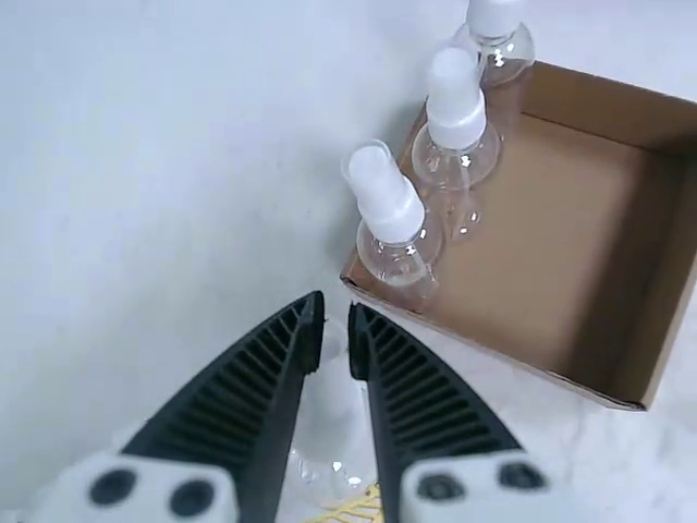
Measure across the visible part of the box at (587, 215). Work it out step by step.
Actual size ≈ 16.6 cm
Edges: (522, 364), (643, 91)
Size in the image = √((643 − 522)² + (364 − 91)²) = 299 px
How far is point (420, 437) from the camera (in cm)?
9.0
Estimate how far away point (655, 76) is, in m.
0.333
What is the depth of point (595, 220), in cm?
31.3
